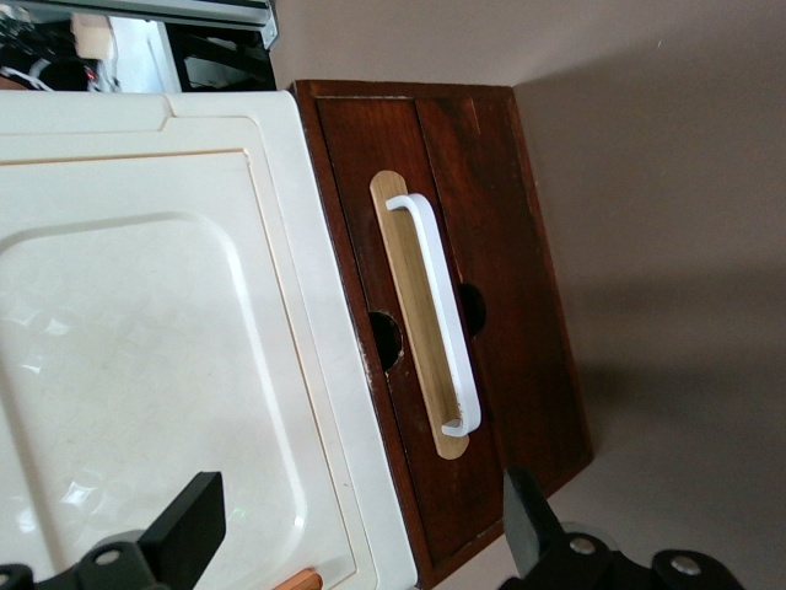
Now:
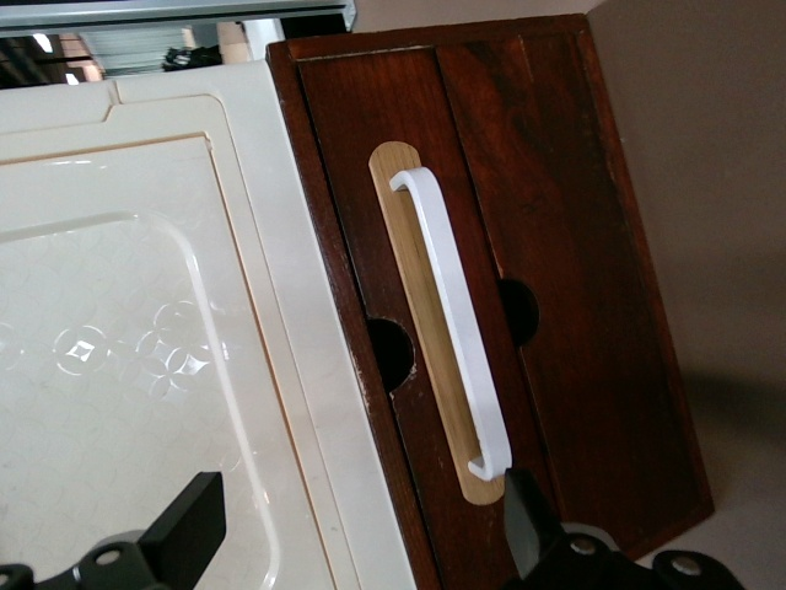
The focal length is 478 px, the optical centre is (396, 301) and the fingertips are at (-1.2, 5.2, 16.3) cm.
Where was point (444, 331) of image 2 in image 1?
[431, 323]
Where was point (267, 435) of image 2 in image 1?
[294, 408]
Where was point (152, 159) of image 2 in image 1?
[201, 167]
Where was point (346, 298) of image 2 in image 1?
[354, 294]
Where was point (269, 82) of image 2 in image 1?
[295, 112]
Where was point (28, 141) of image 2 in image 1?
[93, 142]
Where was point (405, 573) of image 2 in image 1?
[397, 517]
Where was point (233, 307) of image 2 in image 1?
[267, 299]
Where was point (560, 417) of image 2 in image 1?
[500, 391]
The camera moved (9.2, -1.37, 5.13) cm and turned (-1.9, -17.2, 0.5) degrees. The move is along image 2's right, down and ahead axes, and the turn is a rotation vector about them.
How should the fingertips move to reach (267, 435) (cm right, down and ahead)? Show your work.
In image 1: (294, 408)
Lens distortion: small
Corrected for the turn = (294, 408) rotated by (1.9, 17.2, -0.5) degrees = (440, 390)
Disparity in x = 440 − 267 = 173 px
Pixels from centre = 440 − 396 = 44 px
Depth = (focal length × move right − pixels from centre × move ahead) / disparity = (478 × 9.2 − 44 × 5.13) / 173 = (4397.6 − 225.72) / 173 = 4171.88 / 173 = 24.1 cm
Right of the camera = (x − centre x) × depth / focal length = (267 − 396) × 24.1 / 478 = -6.5 cm
Down from the camera = (y − centre y) × depth / focal length = (435 − 301) × 24.1 / 478 = 6.8 cm
From the fingertips = (right, down, depth) − fingertips = (-6.5, 6.8, 24.1) − (-1.2, 5.2, 16.3) = (-5.3, 1.6, 7.8) cm
Would the fingertips close on that exact spot? no
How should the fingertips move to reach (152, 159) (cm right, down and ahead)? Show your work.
In image 1: (201, 167)
Lens distortion: small
Corrected for the turn = (201, 167) rotated by (1.9, 17.2, -0.5) degrees = (352, 161)
Disparity in x = 352 − 152 = 200 px
Pixels from centre = 352 − 396 = -44 px
Depth = (focal length × move right − pixels from centre × move ahead) / disparity = (478 × 9.2 − (-44) × 5.13) / 200 = (4397.6 − (-225.72)) / 200 = 4623.32 / 200 = 23.1 cm
Right of the camera = (x − centre x) × depth / focal length = (152 − 396) × 23.1 / 478 = -11.8 cm
Down from the camera = (y − centre y) × depth / focal length = (159 − 301) × 23.1 / 478 = -6.9 cm
From the fingertips = (right, down, depth) − fingertips = (-11.8, -6.9, 23.1) − (-1.2, 5.2, 16.3) = (-10.6, -12.1, 6.8) cm
Would the fingertips close on that exact spot? no
